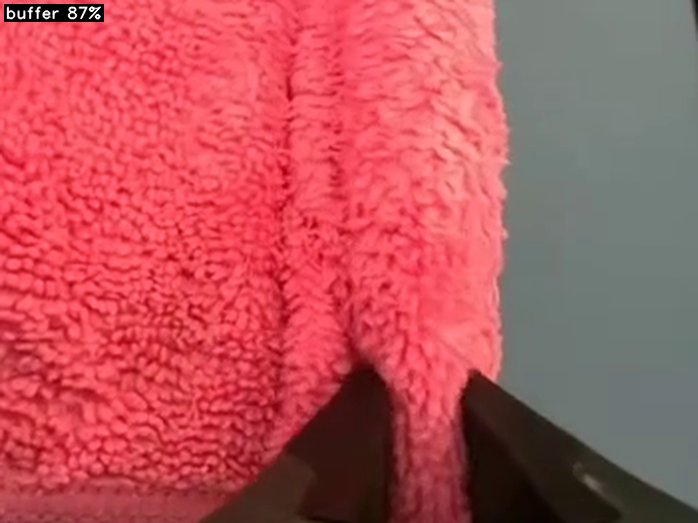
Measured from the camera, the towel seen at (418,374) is 10 centimetres away.
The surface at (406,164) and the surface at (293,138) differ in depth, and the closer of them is the surface at (406,164).
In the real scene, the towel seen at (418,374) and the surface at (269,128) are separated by 7 centimetres, point to point.
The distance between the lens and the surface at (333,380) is 11 centimetres.
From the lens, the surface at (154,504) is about 11 centimetres away.
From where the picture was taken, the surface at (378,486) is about 7 centimetres away.
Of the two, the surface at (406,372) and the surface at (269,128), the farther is the surface at (269,128).
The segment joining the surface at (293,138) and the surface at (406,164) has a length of 3 centimetres.
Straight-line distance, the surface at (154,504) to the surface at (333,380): 4 centimetres.
